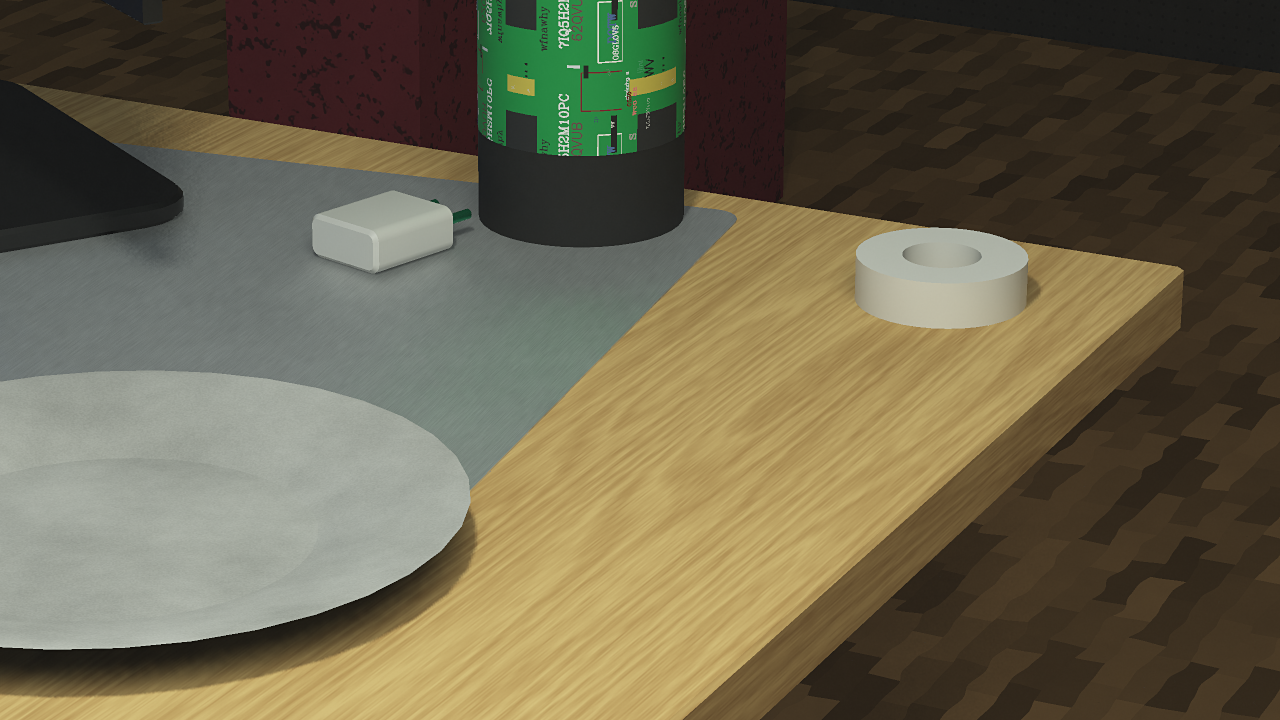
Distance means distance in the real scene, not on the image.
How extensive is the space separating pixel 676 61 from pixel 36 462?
369 millimetres

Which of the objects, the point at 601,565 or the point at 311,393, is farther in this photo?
the point at 311,393

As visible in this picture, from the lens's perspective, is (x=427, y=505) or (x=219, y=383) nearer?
(x=427, y=505)

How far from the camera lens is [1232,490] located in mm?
3141

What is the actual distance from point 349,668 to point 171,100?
117.12 inches

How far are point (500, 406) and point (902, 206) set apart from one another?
7.905 feet

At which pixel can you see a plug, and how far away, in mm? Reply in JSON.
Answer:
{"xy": [384, 231], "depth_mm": 1581}

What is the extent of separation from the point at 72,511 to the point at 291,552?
3.38 inches

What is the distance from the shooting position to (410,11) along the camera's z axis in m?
3.106

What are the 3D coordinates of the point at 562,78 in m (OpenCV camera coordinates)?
(-0.032, -0.116, 1.593)

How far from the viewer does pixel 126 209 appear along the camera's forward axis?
1.630 meters

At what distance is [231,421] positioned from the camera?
139.7cm

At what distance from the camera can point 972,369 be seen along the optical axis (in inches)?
58.57

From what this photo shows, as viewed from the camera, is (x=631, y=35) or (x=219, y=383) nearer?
(x=219, y=383)

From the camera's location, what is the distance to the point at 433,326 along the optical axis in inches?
60.09

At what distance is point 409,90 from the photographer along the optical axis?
3.130m

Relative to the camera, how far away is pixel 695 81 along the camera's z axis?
360.8cm

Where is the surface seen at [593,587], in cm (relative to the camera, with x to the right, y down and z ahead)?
(-1.6, 7.6, 129.1)
